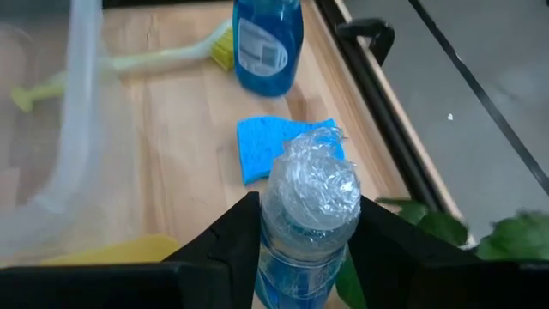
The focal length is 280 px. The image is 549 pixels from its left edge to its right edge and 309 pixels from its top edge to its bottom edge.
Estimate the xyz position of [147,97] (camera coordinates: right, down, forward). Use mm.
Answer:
(-148, -64, 309)

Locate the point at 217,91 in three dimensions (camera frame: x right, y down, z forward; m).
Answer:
(-0.073, -0.074, 0.324)

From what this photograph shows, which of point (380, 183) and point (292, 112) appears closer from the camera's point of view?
point (380, 183)

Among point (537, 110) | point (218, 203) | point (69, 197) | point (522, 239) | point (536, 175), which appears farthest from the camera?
point (537, 110)

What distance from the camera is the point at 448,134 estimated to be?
140.7 cm

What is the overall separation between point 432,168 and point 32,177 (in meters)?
0.391

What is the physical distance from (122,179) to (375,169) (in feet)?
0.832

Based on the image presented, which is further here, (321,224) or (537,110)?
(537,110)

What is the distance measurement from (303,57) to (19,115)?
32.1 cm

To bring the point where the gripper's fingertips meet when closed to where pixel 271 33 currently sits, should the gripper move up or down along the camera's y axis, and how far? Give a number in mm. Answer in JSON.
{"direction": "up", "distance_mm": 130}

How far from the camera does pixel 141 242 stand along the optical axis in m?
0.187

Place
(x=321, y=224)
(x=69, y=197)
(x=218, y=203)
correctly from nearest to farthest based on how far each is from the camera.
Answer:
(x=321, y=224) → (x=69, y=197) → (x=218, y=203)

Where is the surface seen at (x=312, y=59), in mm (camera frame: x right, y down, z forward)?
(43, -125, 364)

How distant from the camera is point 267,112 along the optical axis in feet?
1.039

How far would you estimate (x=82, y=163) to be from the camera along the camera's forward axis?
0.369 feet

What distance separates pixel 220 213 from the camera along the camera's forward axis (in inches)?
10.14

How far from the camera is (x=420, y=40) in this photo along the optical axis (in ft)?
5.694

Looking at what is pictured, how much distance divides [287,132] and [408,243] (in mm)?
226

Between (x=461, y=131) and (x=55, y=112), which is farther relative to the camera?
(x=461, y=131)

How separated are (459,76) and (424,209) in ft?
5.888

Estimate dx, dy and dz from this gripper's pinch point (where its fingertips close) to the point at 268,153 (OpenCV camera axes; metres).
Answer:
(-0.022, -0.020, 0.163)

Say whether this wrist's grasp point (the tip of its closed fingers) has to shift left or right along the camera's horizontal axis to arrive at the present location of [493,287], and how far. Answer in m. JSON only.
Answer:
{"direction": "right", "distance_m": 0.021}

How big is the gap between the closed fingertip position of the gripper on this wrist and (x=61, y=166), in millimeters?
99

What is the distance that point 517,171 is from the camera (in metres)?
1.340

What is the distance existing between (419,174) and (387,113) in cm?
7.8

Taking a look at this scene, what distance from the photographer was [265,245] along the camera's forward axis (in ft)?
0.310

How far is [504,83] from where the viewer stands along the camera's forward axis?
1622 millimetres
